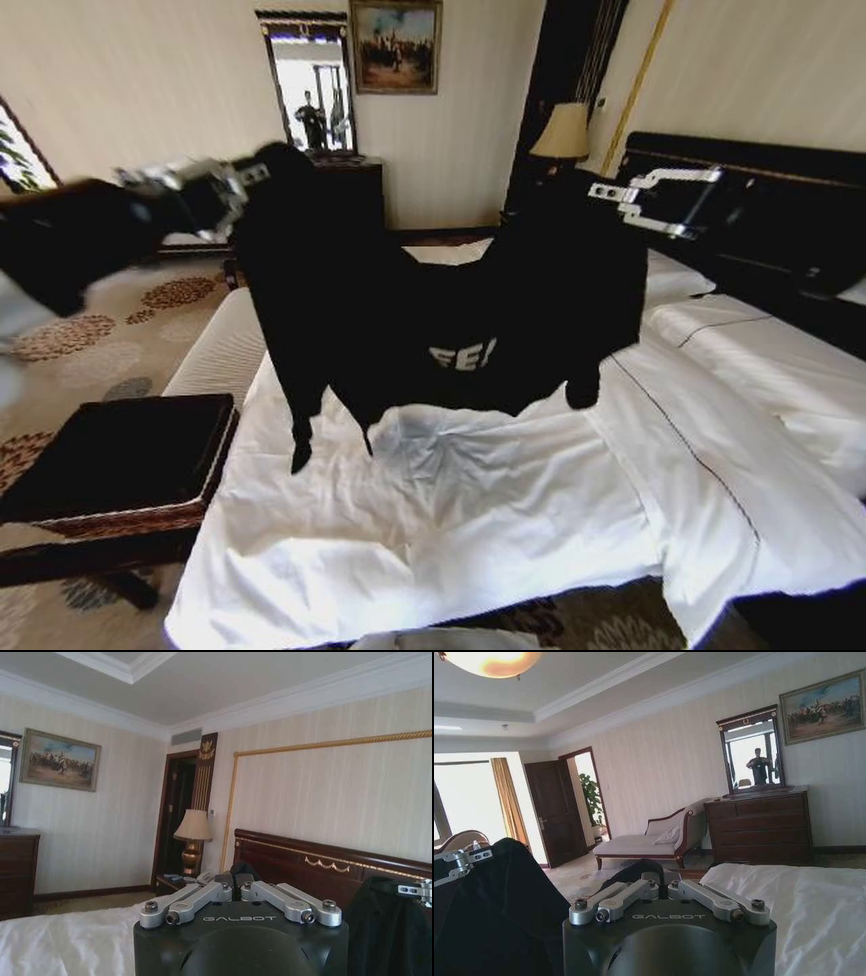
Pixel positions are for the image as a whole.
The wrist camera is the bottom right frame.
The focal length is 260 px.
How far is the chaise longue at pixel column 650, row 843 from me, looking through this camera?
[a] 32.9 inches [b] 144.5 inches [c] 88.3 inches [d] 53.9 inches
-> [b] 144.5 inches
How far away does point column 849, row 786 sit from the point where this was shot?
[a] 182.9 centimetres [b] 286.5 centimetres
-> [b] 286.5 centimetres
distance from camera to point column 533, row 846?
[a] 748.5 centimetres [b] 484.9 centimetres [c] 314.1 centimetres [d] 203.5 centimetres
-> [b] 484.9 centimetres
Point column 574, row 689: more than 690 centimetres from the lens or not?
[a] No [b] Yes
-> [a] No
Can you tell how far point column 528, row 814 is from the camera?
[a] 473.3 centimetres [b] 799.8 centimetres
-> [a] 473.3 centimetres
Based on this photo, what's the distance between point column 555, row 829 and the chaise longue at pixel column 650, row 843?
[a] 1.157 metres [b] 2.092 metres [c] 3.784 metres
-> [b] 2.092 metres
